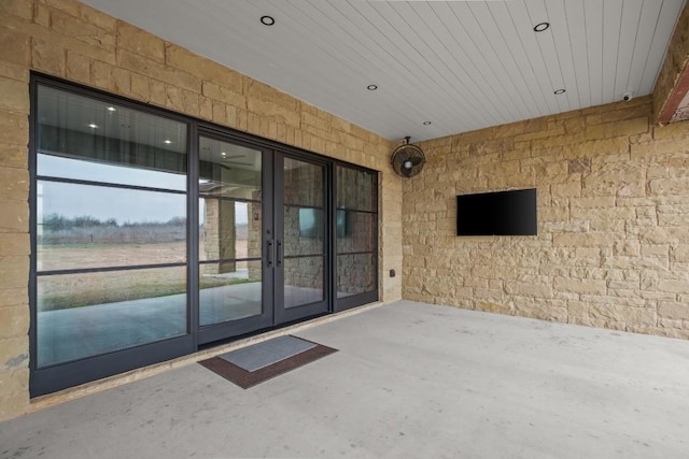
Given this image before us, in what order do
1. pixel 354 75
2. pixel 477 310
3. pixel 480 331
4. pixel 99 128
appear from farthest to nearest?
pixel 477 310 > pixel 480 331 > pixel 354 75 > pixel 99 128

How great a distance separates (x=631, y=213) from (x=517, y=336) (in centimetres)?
207

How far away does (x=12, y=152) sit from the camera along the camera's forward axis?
79.5 inches

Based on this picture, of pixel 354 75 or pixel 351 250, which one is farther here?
pixel 351 250

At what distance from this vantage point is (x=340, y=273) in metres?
4.79

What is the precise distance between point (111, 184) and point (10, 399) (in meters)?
1.58

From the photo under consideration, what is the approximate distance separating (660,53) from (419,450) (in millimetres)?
3934

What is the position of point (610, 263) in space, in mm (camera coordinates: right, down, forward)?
(3345, 432, 3934)

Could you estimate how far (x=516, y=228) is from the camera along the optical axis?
4574 millimetres

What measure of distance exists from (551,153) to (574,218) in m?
0.96

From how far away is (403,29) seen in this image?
8.45 ft

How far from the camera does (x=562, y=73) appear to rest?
3242 millimetres

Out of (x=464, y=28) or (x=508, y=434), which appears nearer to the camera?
(x=508, y=434)

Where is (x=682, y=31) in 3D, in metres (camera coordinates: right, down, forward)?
(2.50, -1.47, 2.32)

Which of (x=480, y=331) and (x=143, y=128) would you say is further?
(x=480, y=331)

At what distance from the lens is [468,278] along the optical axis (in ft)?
16.5

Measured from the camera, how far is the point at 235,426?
1.95 meters

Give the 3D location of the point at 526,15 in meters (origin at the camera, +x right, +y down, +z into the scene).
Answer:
(1.39, -1.63, 2.38)

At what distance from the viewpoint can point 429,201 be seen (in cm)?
546

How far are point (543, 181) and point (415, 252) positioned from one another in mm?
2234

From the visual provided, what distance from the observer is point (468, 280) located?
5016 millimetres

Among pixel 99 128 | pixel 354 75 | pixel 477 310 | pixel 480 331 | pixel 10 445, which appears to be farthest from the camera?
pixel 477 310

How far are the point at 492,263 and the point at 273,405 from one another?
3873 millimetres
